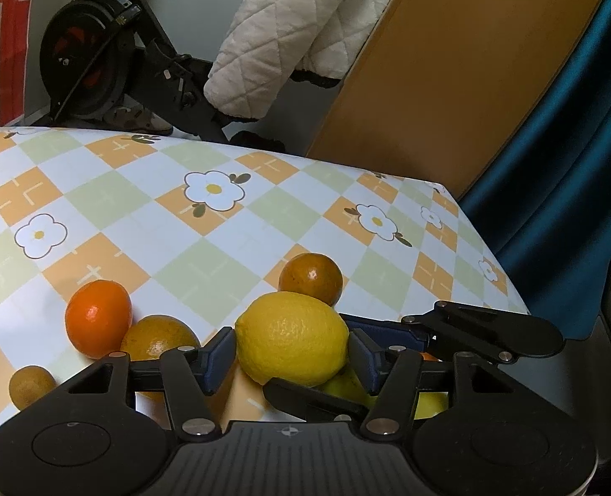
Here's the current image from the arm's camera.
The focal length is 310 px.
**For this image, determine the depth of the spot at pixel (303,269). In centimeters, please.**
20.1 centimeters

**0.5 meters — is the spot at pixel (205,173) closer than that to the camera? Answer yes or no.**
yes

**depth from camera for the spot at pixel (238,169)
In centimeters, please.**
30.7 centimeters

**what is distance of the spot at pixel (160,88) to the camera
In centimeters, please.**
80.3 centimeters

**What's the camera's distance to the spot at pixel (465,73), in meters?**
0.418 meters

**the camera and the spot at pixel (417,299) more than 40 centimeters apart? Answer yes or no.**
no

